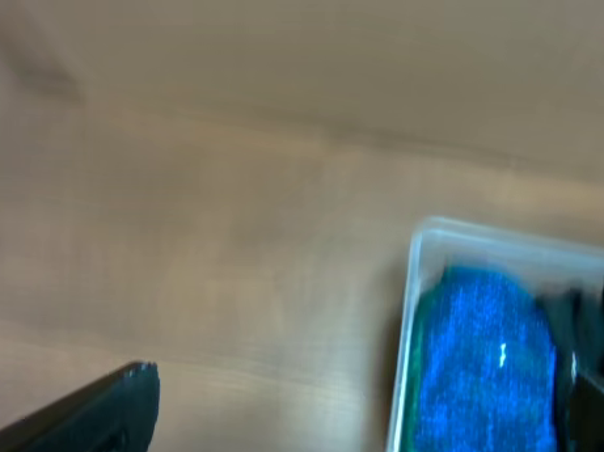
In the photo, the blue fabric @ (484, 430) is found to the right of the gripper.
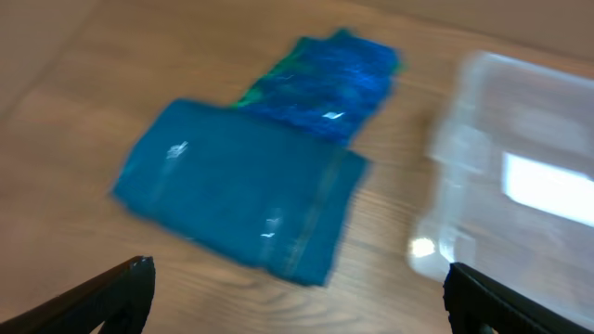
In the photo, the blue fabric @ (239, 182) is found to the left of the gripper.
